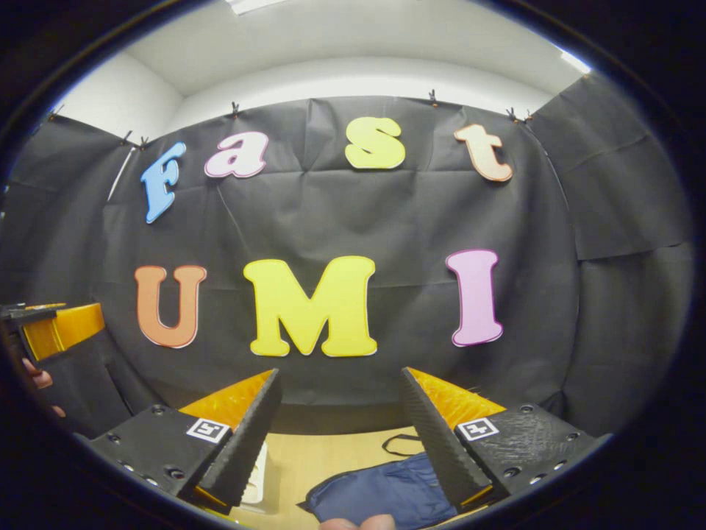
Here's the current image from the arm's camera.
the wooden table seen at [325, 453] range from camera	0.515 m.
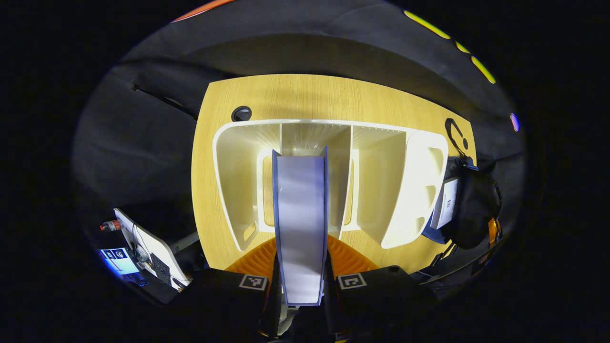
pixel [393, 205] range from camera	0.201 m.
